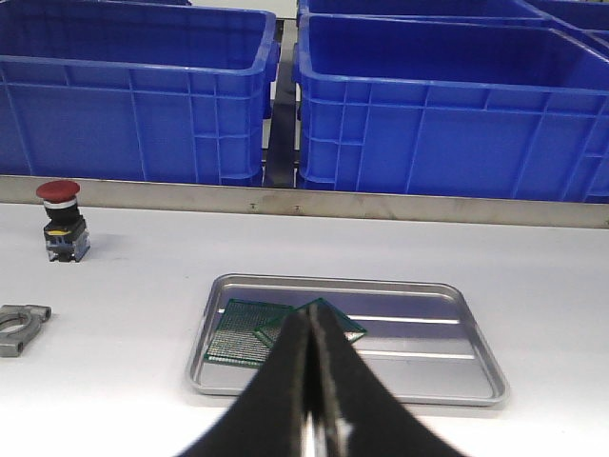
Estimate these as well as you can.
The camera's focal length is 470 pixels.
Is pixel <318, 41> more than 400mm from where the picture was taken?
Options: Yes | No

Yes

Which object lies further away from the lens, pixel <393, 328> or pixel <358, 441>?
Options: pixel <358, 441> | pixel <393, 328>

pixel <393, 328>

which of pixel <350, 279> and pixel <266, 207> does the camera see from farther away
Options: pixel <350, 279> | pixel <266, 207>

pixel <266, 207>

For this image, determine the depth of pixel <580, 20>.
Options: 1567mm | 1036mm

1036mm

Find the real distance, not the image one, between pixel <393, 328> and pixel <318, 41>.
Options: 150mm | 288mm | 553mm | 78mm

553mm

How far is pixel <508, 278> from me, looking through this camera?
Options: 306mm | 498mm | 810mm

498mm

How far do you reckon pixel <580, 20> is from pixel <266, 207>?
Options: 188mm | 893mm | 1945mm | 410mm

893mm

